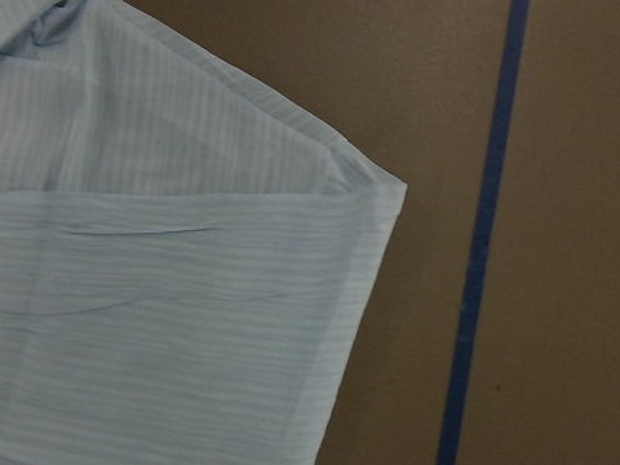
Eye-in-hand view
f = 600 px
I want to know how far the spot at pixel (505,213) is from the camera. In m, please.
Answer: 0.314m.
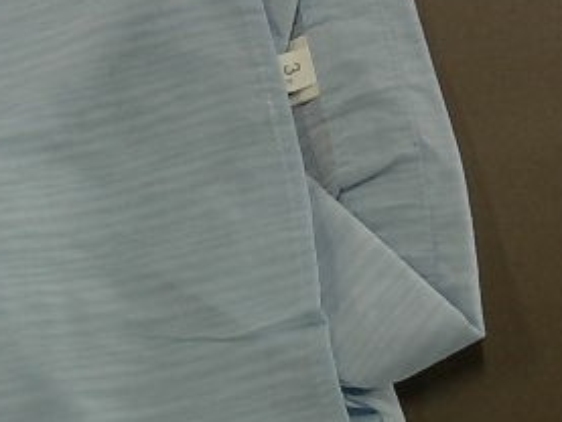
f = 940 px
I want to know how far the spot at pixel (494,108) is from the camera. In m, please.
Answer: 0.321m.
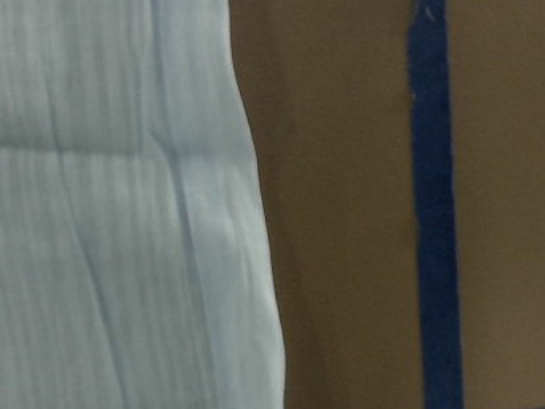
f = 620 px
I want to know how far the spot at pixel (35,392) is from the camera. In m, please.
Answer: 0.141m.
